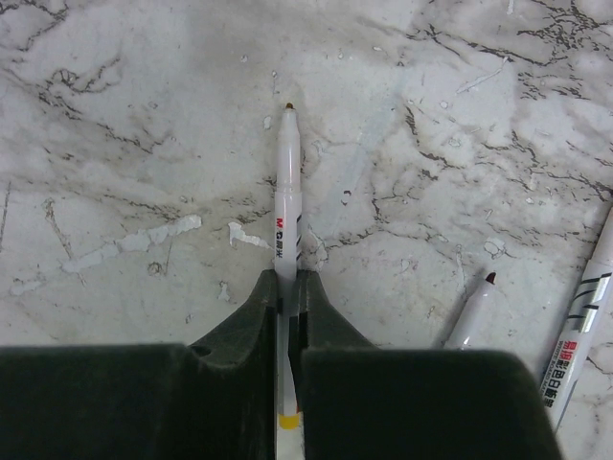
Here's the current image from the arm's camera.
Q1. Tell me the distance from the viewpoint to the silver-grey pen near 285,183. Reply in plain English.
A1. The depth at the silver-grey pen near 285,183 is 5.5 in.

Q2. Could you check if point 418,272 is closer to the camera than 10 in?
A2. Yep

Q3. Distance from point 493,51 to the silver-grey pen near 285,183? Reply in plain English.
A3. The vector from the silver-grey pen near 285,183 to point 493,51 has a length of 3.4 in.

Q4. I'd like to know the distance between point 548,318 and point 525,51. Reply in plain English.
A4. The estimated distance from point 525,51 to point 548,318 is 4.0 in.

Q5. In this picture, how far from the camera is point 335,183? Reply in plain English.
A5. Looking through the camera, point 335,183 is about 5.6 in away.

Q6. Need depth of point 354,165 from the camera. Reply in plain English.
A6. The estimated depth of point 354,165 from the camera is 5.6 in.

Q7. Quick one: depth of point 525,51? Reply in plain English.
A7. Point 525,51 sits 5.1 in from the camera.

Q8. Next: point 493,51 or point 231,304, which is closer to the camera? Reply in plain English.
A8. Between point 493,51 and point 231,304, the lens is nearest to point 493,51.

